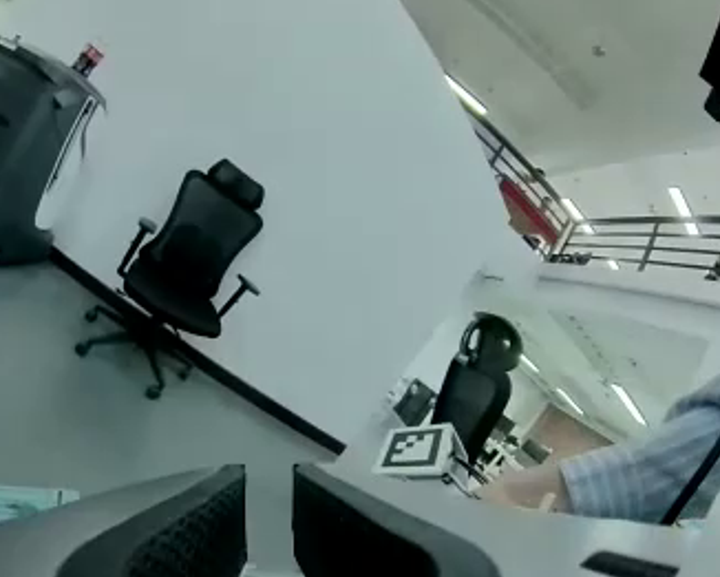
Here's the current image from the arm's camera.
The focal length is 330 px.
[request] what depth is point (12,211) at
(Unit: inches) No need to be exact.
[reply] Around 40 in.
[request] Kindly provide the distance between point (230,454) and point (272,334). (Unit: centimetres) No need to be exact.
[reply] Around 81 cm.
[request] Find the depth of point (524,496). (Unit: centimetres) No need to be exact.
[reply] The camera is 24 cm from point (524,496).
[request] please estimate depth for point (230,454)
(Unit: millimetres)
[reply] Approximately 1389 mm.
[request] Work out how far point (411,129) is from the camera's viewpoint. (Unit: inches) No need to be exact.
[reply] It's roughly 83 in from the lens.
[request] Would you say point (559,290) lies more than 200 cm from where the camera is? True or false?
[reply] true
